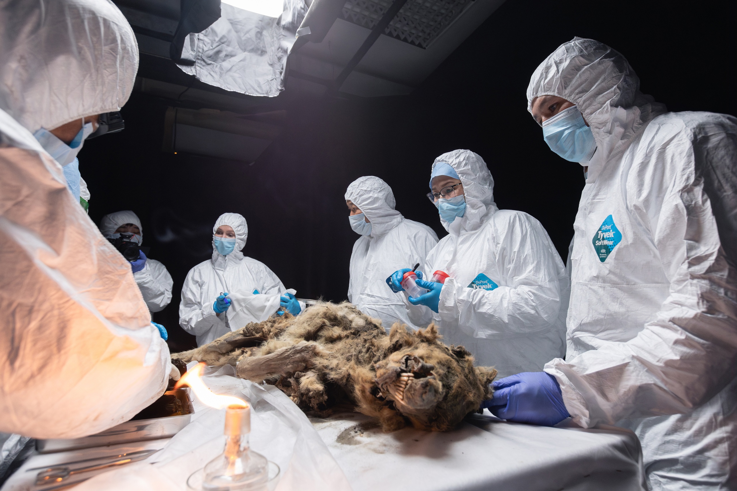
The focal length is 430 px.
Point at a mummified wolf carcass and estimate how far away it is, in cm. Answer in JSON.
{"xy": [355, 366], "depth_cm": 99.0}
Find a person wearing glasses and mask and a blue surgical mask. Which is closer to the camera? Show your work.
Person wearing glasses and mask: at (491, 274), depth ≈ 182.6 cm
Blue surgical mask: at (62, 147), depth ≈ 82.9 cm
Comparison: 82.9 < 182.6
Answer: blue surgical mask
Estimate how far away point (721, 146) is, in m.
0.974
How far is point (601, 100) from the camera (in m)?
1.271
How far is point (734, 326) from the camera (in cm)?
85.0
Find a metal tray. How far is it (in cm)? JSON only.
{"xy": [127, 428], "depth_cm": 86.4}
